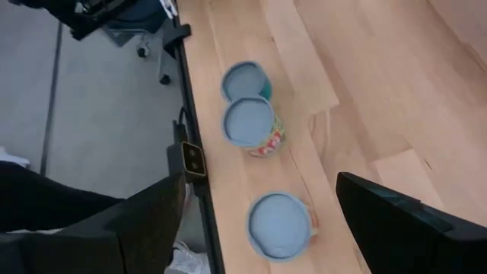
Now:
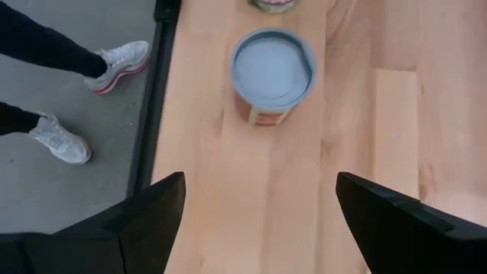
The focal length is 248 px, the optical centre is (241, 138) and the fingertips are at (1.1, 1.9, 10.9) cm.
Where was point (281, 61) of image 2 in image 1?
[284, 212]
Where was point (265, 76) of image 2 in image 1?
[277, 228]
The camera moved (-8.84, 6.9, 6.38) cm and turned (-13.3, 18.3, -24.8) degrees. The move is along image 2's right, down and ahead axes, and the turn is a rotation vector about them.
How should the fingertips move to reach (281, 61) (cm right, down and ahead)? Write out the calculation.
In image 1: (284, 212)
Lens distortion: small
With the camera's turn undone = (284, 212) rotated by (13.3, -18.3, 24.8) degrees = (184, 148)
Disparity in x = 184 - 281 = -97 px
Pixels from centre = 184 - 241 = -57 px
Depth = (focal length · move right - pixels from centre · move ahead) / disparity = (248 · (-8.84) - (-57) · 6.38) / (-97) = (-2192.32 - (-363.66)) / (-97) = -1828.66 / (-97) = 18.9 cm
Right of the camera = (x - centre x) · depth / focal length = (281 - 241) · 18.9 / 248 = 3.0 cm
Down from the camera = (y - centre y) · depth / focal length = (61 - 138) · 18.9 / 248 = -5.9 cm
Offset = (right, down, depth) - fingertips = (3.0, -5.9, 18.9) - (1.1, 1.9, 10.9) = (1.9, -7.8, 8.0) cm
Is that point where the fingertips would close? no
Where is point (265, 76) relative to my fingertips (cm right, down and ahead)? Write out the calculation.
In image 1: (277, 228)
Lens distortion: small
With the camera's turn undone = (277, 228) rotated by (13.3, -18.3, 24.8) degrees = (171, 159)
Disparity in x = 171 - 265 = -94 px
Pixels from centre = 171 - 241 = -70 px
Depth = (focal length · move right - pixels from centre · move ahead) / disparity = (248 · (-8.84) - (-70) · 6.38) / (-94) = (-2192.32 - (-446.6)) / (-94) = -1745.72 / (-94) = 18.6 cm
Right of the camera = (x - centre x) · depth / focal length = (265 - 241) · 18.6 / 248 = 1.8 cm
Down from the camera = (y - centre y) · depth / focal length = (76 - 138) · 18.6 / 248 = -4.7 cm
Offset = (right, down, depth) - fingertips = (1.8, -4.7, 18.6) - (1.1, 1.9, 10.9) = (0.7, -6.6, 7.7) cm
Is that point where the fingertips would close? no
